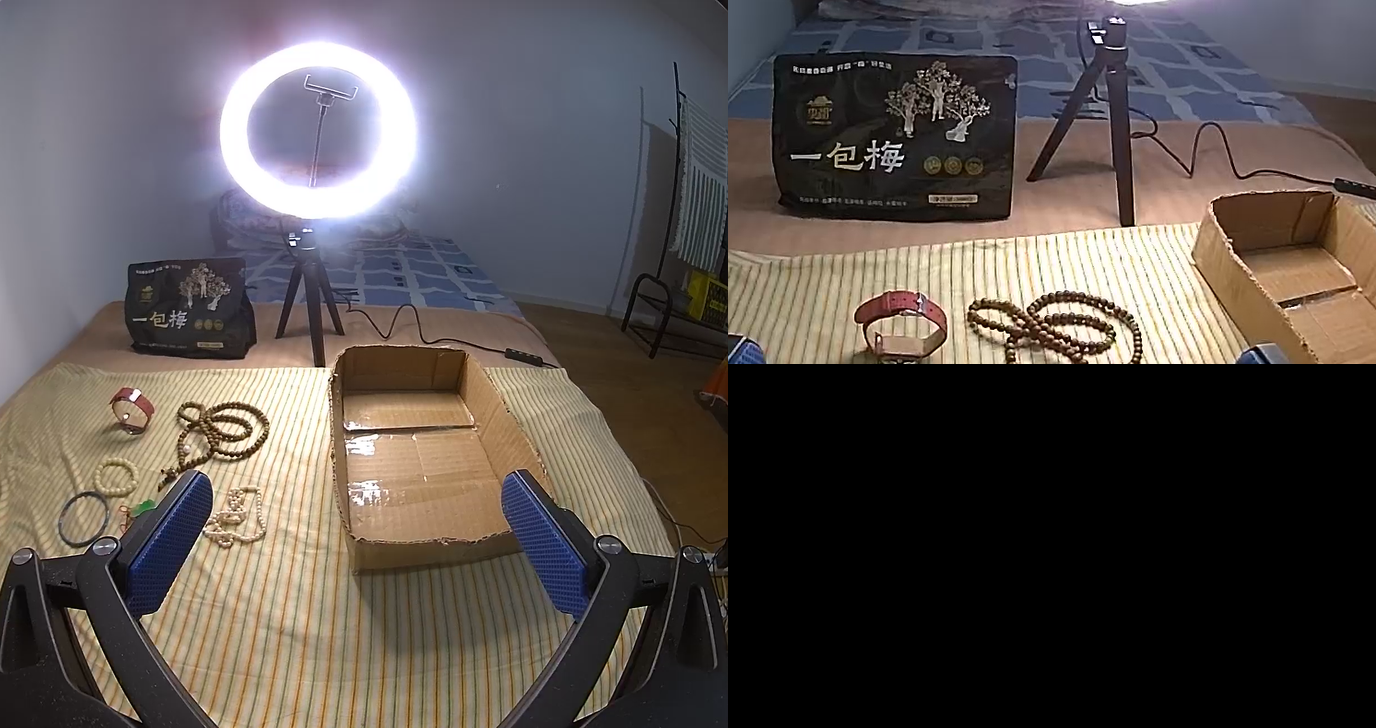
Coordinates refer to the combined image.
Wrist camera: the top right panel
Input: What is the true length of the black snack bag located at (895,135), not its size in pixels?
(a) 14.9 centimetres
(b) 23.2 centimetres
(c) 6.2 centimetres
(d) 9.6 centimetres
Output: (b)
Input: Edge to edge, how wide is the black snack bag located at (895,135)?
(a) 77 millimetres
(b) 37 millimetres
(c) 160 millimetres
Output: (c)
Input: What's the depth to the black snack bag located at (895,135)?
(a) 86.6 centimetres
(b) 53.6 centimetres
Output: (b)
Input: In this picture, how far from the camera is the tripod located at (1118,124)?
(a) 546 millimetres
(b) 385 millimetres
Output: (a)
